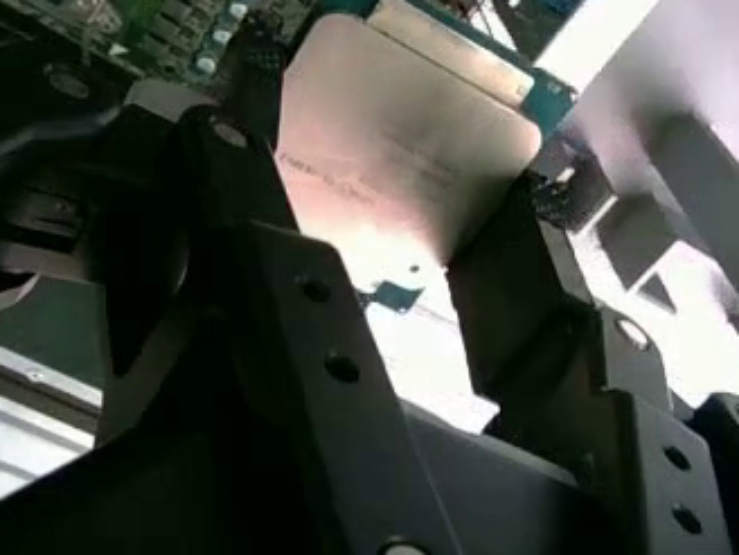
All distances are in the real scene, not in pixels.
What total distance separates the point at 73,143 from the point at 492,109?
0.228ft

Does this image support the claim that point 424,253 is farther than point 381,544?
Yes

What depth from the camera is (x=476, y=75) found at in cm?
14.2

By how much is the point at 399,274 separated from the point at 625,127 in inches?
12.24

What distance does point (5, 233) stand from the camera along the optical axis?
101 millimetres

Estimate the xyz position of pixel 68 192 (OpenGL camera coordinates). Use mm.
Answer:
(-36, 10, -103)

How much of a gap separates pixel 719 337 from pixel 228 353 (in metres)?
0.489

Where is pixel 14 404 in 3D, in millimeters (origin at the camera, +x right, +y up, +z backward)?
(-212, -76, -528)

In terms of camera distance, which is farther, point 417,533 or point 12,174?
point 12,174

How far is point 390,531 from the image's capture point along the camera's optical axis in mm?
67

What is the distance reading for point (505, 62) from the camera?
0.454 feet

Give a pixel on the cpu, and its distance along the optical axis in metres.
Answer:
(402, 143), 0.143 metres

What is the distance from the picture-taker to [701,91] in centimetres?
42.6

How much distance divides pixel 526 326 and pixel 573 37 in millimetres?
126

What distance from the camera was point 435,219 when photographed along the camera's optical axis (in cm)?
15.1

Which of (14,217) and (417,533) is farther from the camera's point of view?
(14,217)

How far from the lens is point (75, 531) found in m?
0.064

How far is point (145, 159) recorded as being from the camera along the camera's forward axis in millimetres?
109
